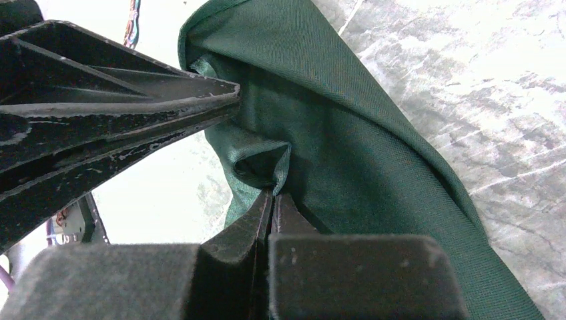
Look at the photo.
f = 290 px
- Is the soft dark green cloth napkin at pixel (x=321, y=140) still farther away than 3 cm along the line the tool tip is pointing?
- No
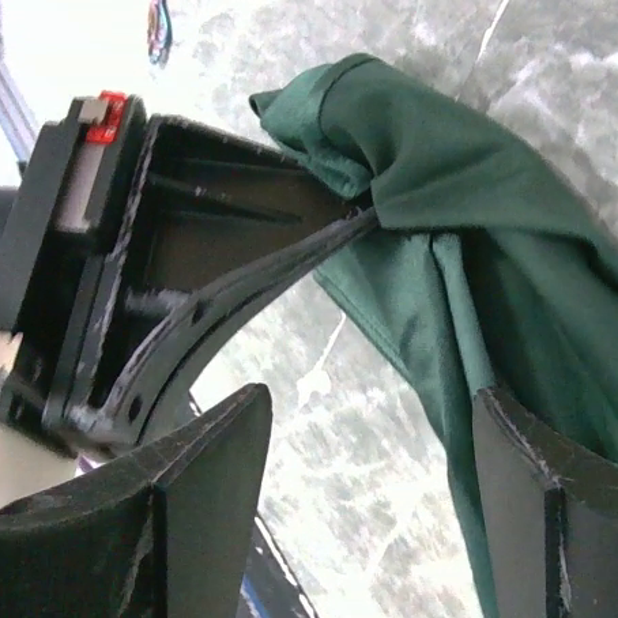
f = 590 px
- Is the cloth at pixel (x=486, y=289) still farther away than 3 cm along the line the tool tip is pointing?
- Yes
